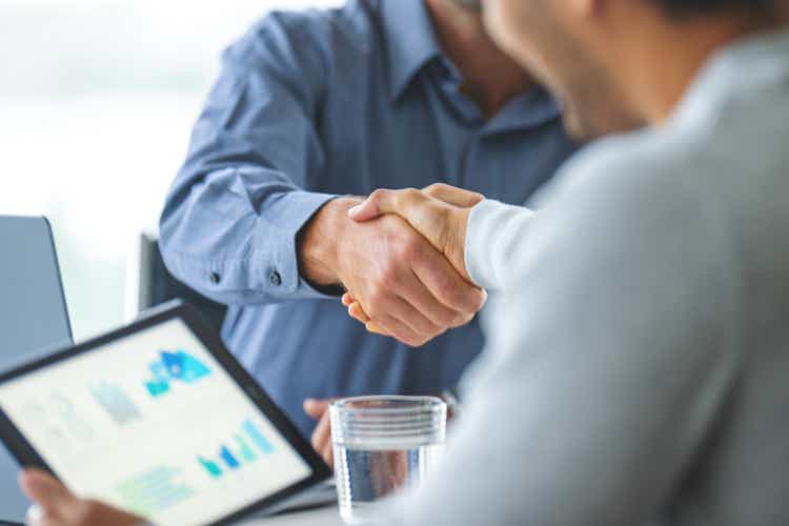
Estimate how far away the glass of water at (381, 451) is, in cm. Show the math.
Opposite edges: (355, 396), (355, 523)
Actual size ≈ 9.3 cm
Size in pixels = 523 - 396 = 127 px
Focal length ≈ 1870 px
Distance = focal length · actual size / size in pixels = 1870 · 9.3 / 127 = 136.9 cm
